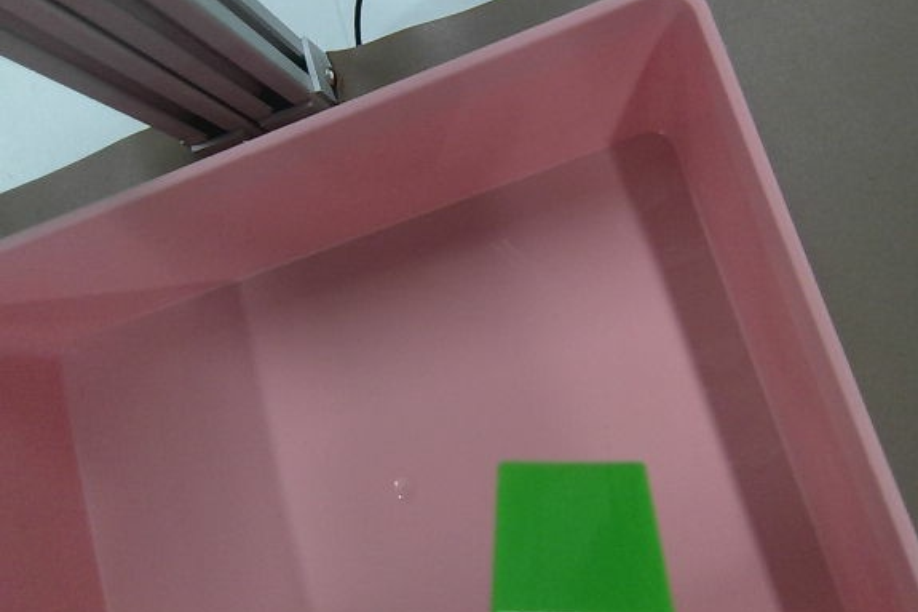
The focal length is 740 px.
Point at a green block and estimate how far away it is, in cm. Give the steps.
Location: (580, 577)
Opposite edges: (495, 560), (663, 560)
Size in pixels = 663 − 495 = 168 px
Physical size ≈ 3.0 cm
Distance = focal length × physical size ÷ size in pixels = 740 × 3.0 ÷ 168 = 13.2 cm
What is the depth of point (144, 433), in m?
0.34
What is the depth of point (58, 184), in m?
0.37
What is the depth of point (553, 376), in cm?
30.4
